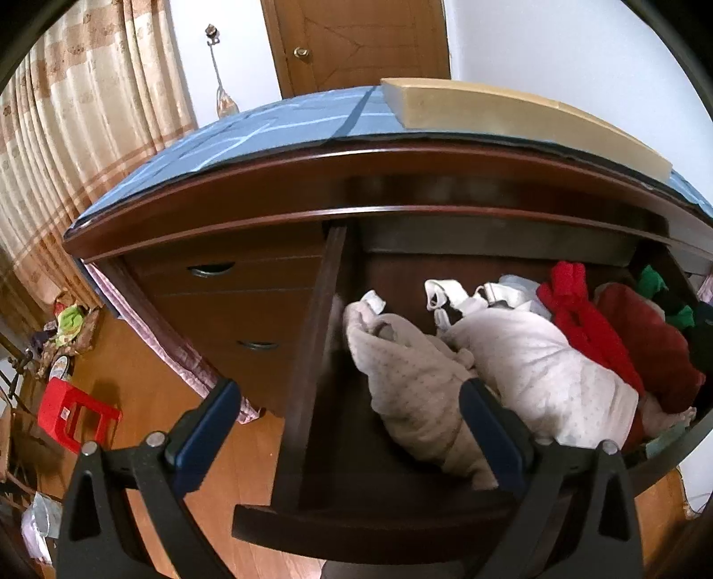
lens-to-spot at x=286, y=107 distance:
356 mm
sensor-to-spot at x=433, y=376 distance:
138 mm
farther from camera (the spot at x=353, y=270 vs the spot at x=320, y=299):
The spot at x=353, y=270
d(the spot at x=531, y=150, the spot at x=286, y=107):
391 mm
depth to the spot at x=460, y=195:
160 mm
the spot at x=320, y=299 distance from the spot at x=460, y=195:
114 mm
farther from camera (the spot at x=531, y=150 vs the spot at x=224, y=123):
The spot at x=224, y=123
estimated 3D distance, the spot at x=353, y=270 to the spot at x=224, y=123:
440 mm
